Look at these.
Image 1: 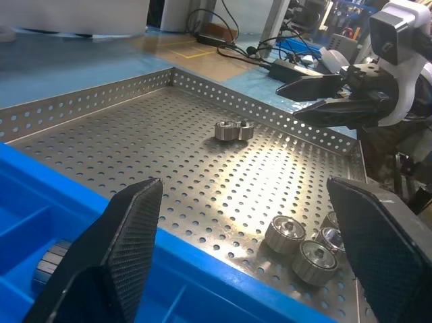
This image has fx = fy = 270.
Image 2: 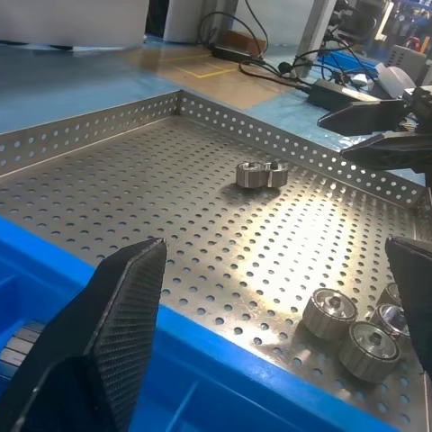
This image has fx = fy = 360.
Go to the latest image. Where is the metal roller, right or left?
right
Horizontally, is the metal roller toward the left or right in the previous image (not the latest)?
right
